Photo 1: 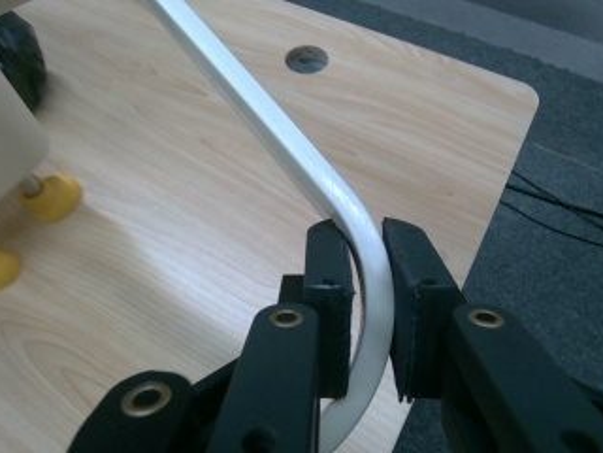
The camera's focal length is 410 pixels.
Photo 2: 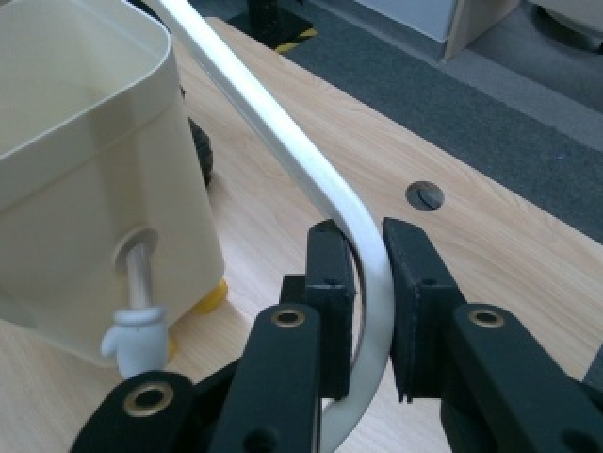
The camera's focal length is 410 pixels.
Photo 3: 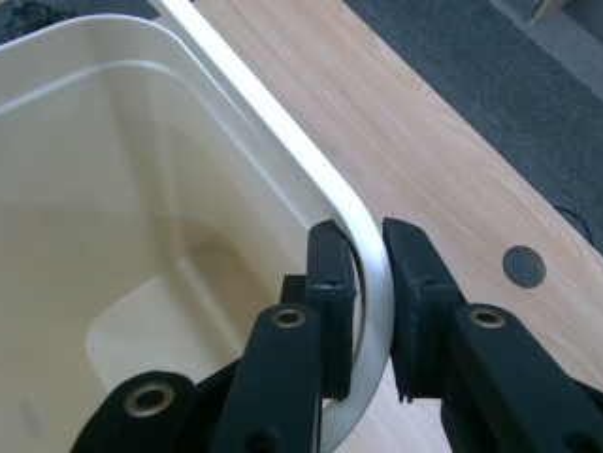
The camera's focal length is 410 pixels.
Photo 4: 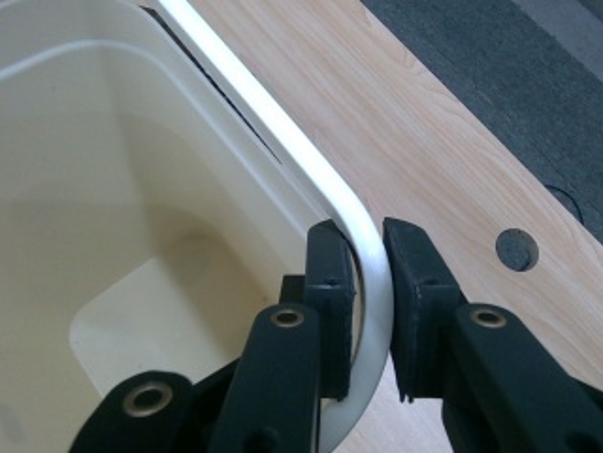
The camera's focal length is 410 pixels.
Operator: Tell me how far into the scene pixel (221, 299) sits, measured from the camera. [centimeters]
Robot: 34.7
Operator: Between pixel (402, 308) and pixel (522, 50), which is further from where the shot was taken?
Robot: pixel (522, 50)
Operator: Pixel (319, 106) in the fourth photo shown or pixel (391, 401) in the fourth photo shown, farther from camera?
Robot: pixel (319, 106) in the fourth photo shown
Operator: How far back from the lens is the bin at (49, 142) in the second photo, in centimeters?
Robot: 17.9
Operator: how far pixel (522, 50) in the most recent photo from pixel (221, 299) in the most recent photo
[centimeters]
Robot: 139.7
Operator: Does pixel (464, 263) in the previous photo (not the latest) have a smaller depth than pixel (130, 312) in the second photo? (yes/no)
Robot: no
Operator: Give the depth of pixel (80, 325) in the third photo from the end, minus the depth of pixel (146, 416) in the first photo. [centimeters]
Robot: 21.3
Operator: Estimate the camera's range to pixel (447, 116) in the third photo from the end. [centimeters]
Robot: 147.4
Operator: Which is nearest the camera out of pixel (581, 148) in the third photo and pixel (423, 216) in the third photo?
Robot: pixel (423, 216) in the third photo
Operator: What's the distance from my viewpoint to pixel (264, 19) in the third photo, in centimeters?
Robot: 57.5
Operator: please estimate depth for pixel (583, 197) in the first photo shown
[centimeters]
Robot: 106.5
